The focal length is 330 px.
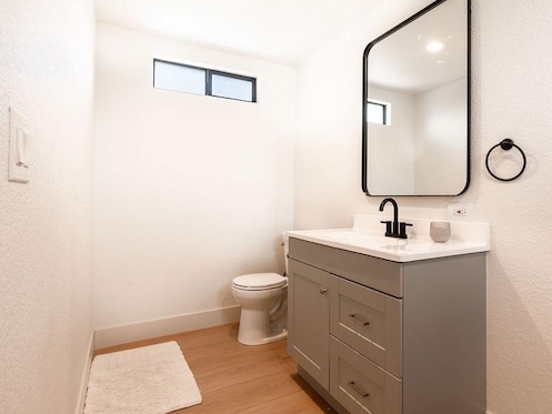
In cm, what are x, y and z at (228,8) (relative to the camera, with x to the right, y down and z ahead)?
(-33, -142, 235)

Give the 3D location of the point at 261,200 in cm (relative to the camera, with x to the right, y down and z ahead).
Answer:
(-13, -7, 320)

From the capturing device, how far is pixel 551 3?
128 centimetres

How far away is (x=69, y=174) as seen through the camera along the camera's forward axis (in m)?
1.46

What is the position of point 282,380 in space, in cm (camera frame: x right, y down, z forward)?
(5, 109, 212)

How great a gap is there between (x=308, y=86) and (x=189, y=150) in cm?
125

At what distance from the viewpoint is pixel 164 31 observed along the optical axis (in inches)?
107

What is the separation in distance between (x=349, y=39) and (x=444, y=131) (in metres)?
1.22

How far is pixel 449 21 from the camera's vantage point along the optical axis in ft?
5.52

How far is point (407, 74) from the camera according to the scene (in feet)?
6.50

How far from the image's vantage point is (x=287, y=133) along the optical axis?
3.30 metres

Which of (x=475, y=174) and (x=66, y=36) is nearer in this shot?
(x=66, y=36)

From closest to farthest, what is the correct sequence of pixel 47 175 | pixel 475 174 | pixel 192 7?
pixel 47 175 → pixel 475 174 → pixel 192 7

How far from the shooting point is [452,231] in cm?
167

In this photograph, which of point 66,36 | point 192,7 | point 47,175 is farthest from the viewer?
point 192,7

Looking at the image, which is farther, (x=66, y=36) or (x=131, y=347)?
(x=131, y=347)

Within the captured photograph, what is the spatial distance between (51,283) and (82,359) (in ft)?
3.71

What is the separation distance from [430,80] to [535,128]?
0.65 m

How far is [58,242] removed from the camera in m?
1.21

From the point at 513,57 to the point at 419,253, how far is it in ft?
3.35

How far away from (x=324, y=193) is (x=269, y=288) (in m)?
0.91

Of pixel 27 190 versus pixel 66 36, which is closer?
pixel 27 190

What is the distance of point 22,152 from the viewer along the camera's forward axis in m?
0.75
